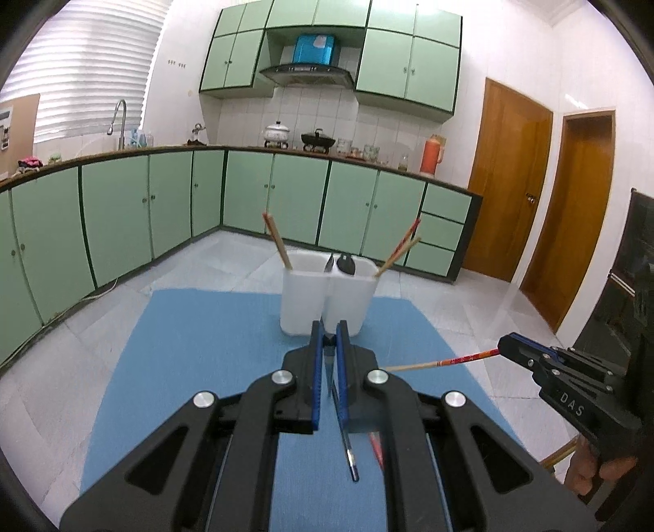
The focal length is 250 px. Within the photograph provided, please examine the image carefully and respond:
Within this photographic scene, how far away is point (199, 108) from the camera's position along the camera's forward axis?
1929 millimetres

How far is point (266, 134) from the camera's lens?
6.471 feet

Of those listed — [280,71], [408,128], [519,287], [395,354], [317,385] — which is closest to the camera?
[317,385]

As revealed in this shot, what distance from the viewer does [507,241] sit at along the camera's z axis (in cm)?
216.6

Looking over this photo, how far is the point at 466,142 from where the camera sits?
190.4 centimetres

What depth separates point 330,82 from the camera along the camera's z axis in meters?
1.80

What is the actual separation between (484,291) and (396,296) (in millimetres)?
1028

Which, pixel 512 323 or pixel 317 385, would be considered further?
pixel 512 323

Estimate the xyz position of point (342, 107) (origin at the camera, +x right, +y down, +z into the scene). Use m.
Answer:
(0.136, -1.533, 2.045)

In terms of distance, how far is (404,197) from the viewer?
175.6 cm

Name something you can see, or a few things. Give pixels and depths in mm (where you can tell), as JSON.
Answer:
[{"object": "red-patterned chopstick", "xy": [442, 363]}, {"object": "black spoon", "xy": [346, 264]}, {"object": "wooden chopstick", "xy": [278, 242], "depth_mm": 317}, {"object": "blue mat", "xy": [204, 348], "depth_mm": 339}]

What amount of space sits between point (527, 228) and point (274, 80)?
2.98 m

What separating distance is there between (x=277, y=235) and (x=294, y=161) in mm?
1729

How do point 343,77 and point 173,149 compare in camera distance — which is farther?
point 343,77

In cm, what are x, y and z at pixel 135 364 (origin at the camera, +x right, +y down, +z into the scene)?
(-28.2, 14.0, 26.6)

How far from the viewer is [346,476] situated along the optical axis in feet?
0.67

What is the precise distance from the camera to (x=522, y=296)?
6.639ft

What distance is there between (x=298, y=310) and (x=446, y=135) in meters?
2.34
